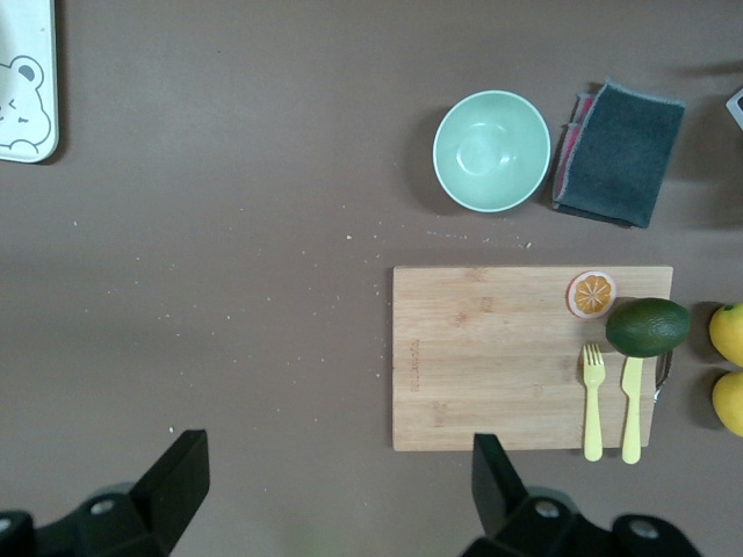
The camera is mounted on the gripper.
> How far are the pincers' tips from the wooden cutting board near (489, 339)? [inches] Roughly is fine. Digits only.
16
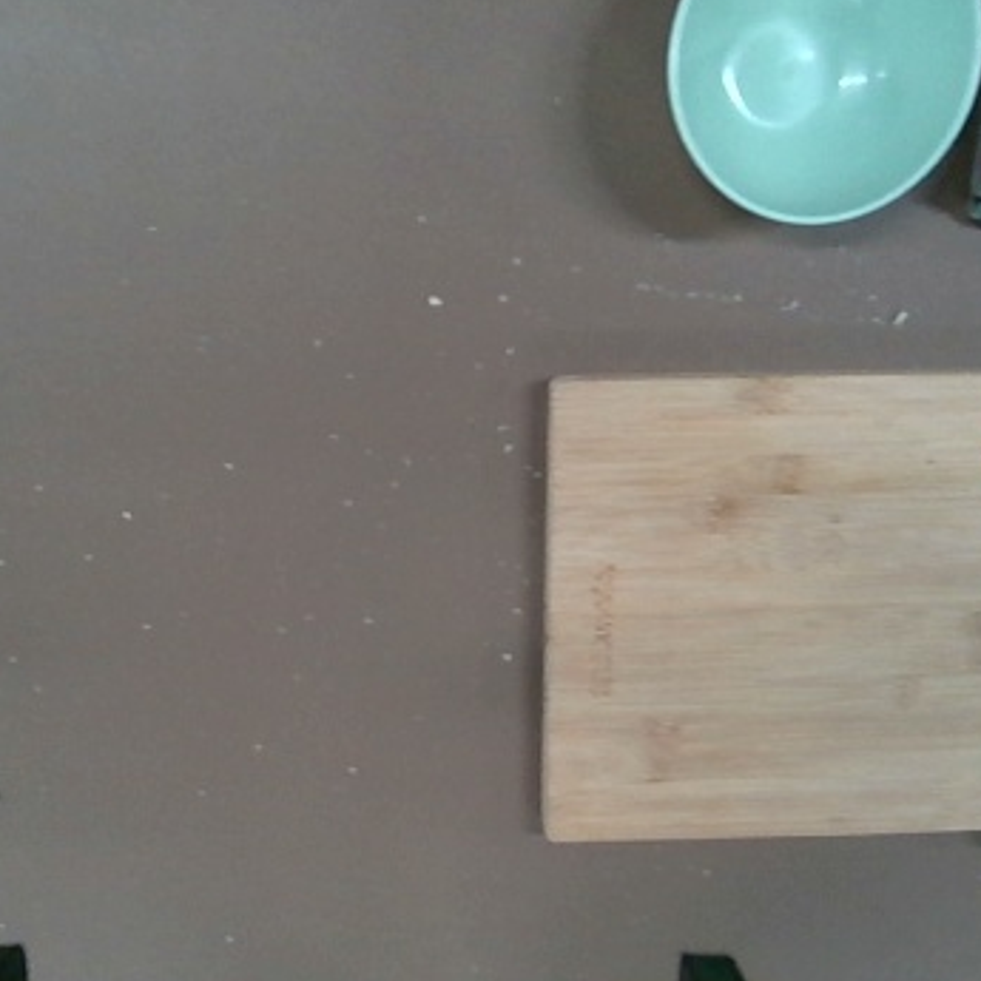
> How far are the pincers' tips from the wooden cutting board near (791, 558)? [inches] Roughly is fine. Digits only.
16
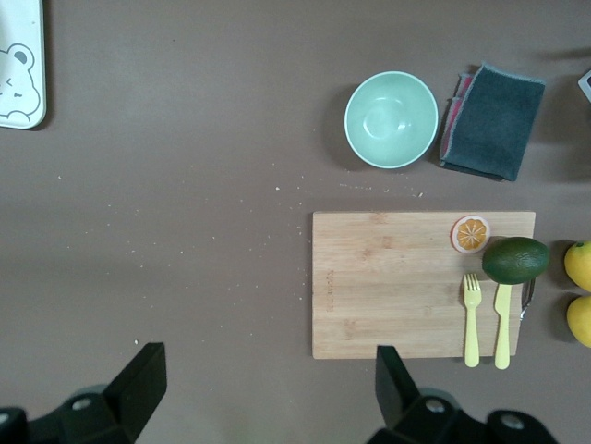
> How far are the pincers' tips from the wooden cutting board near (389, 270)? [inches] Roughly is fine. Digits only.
16
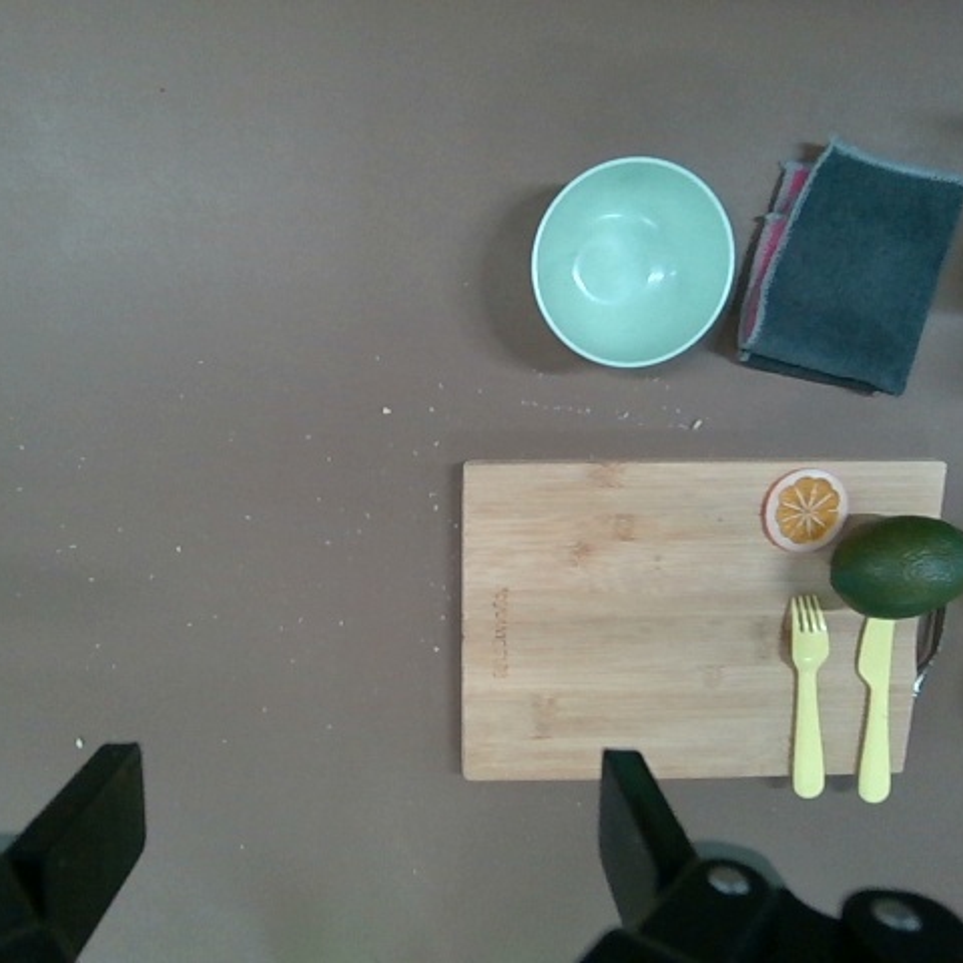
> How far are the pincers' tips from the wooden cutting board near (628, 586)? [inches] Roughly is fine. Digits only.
16
